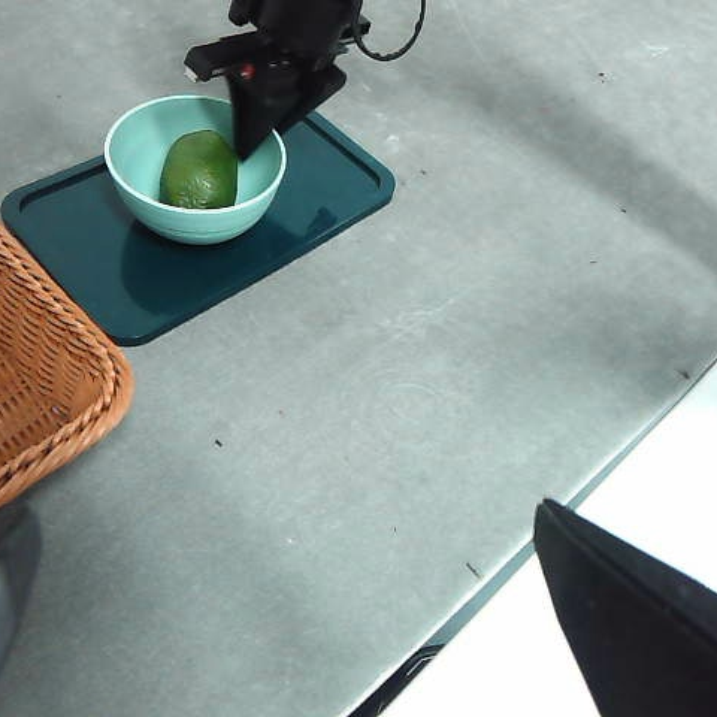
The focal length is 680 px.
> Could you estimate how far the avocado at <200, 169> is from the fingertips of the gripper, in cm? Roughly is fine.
38 cm
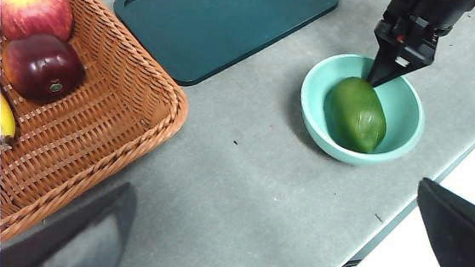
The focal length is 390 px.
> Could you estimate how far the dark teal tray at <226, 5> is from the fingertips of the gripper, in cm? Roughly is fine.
42 cm
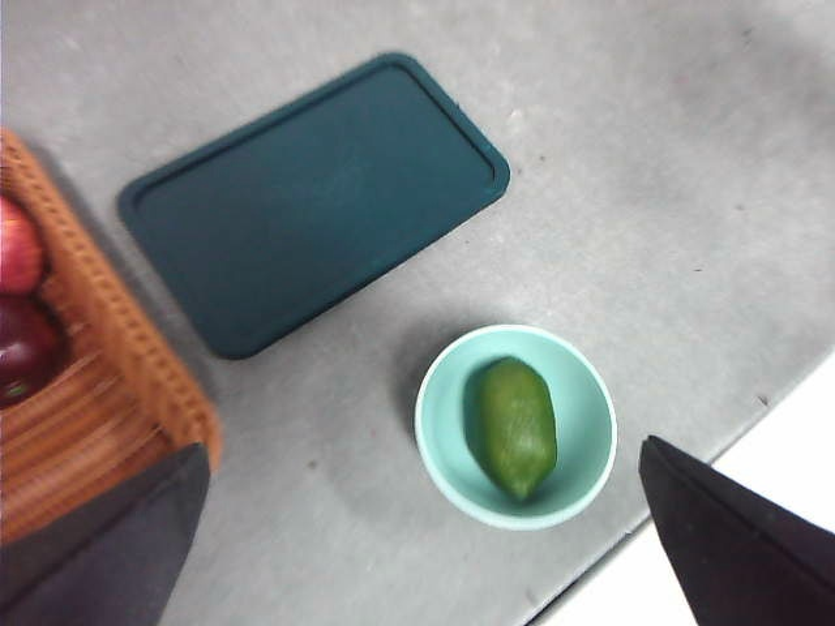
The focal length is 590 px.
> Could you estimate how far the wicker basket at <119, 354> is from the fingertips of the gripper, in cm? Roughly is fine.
30 cm
